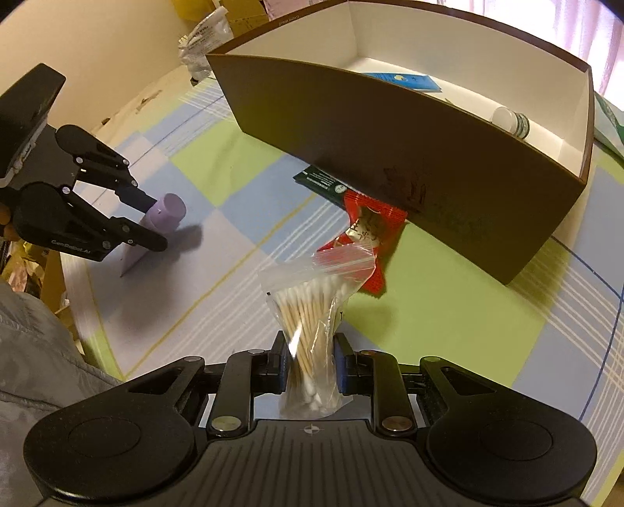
The distance between the camera and the blue packet at (406, 81) comes out to 299mm.
The small capped bottle at (509, 120) has a depth from the camera of 212mm.
For the brown box at (390, 137) versus pixel (154, 87), closer to the camera is the brown box at (390, 137).
In the comparison between pixel (103, 280) and pixel (359, 272), the closer to the camera is pixel (359, 272).
Of the two, pixel (483, 90) and pixel (434, 296), the one nearest the camera is pixel (434, 296).
The estimated depth of pixel (221, 33) from the camera is 875mm.
Pixel (428, 210) has a depth from the camera of 196mm.
